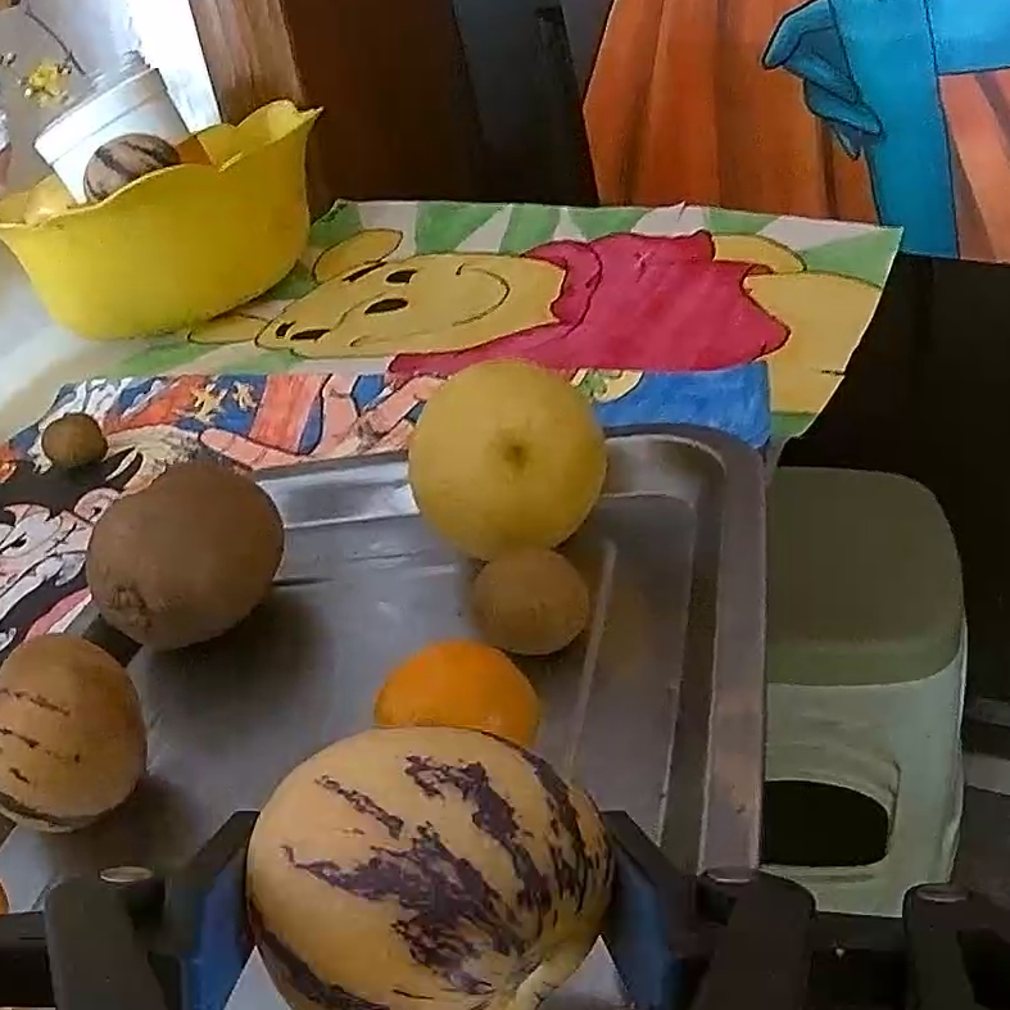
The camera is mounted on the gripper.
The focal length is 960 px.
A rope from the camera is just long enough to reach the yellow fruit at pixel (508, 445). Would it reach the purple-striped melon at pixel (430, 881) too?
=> yes
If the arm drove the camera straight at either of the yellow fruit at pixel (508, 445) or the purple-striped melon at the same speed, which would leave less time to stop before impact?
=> the purple-striped melon
